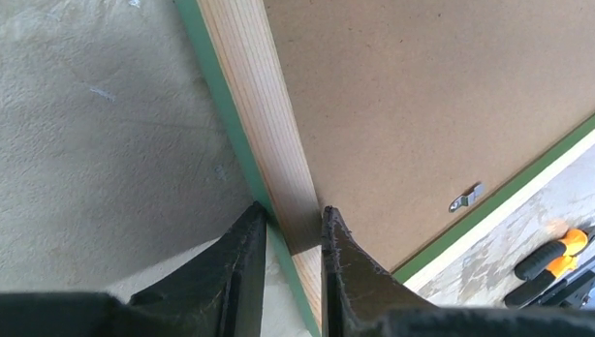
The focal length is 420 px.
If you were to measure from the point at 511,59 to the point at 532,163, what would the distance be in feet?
0.322

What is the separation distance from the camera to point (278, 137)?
134mm

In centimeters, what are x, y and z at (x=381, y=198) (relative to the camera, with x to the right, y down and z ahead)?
(3.8, 1.3, 18.7)

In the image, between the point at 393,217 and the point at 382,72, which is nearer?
the point at 382,72

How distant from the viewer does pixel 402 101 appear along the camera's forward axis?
16.2cm

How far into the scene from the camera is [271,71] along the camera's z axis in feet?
0.395

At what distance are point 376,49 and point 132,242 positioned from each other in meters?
0.101

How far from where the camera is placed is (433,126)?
0.181 meters

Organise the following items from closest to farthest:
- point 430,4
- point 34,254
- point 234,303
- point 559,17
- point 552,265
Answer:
point 234,303 → point 34,254 → point 430,4 → point 559,17 → point 552,265

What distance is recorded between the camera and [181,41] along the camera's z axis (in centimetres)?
11.0

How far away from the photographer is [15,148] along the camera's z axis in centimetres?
10.2

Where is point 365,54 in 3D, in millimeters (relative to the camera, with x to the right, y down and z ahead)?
(24, -39, 140)

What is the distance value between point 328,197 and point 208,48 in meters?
0.081

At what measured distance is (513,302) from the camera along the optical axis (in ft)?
1.174

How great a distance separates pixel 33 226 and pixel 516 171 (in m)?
0.246

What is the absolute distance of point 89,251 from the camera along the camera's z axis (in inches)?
4.90

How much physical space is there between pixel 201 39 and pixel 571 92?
0.750ft

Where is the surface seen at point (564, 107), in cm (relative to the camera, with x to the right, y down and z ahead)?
(16.2, -3.7, 24.2)

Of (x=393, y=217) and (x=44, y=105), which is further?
(x=393, y=217)

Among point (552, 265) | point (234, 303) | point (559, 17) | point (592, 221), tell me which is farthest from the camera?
point (592, 221)

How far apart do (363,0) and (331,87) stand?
0.030 m

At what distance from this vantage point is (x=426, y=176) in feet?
0.649

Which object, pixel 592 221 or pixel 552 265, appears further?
pixel 592 221
